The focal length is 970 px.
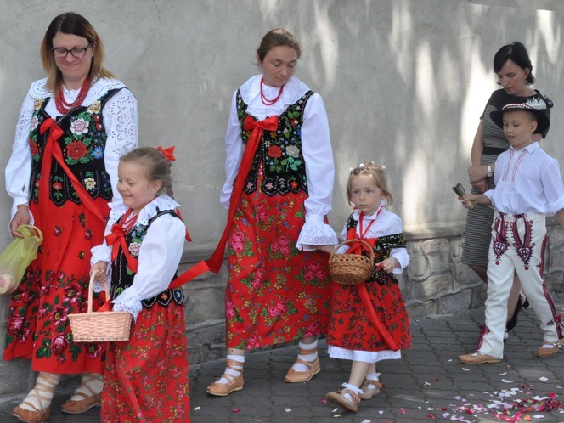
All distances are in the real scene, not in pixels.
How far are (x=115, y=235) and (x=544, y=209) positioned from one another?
299cm

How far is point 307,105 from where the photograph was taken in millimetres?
5678

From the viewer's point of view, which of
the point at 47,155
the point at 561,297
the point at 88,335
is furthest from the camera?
the point at 561,297

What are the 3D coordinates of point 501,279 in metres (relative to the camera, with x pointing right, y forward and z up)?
(1.45, 6.41, -0.45)

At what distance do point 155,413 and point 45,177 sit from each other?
146cm

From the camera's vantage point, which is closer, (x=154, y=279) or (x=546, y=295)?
(x=154, y=279)

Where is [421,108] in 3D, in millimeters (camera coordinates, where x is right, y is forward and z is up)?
(1118, 7754, 826)

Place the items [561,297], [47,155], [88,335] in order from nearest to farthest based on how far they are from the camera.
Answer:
[88,335]
[47,155]
[561,297]

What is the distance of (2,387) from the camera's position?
215 inches

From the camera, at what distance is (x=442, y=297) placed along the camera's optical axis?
7.83 m

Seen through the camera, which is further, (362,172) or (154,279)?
(362,172)

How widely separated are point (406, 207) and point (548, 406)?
2530 mm

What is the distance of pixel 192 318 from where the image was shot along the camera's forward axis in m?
6.29

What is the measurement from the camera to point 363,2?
23.8ft

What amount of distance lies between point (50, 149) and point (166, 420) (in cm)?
158

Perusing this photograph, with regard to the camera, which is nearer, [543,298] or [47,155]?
[47,155]

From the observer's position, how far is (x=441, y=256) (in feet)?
25.6

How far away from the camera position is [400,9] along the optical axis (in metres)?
7.53

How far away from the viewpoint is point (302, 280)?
235 inches

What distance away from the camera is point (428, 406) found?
5568mm

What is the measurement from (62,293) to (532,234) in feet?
9.92

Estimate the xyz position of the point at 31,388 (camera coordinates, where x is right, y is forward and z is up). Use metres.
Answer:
(-1.45, 5.57, -1.02)

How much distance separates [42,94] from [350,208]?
2.78m
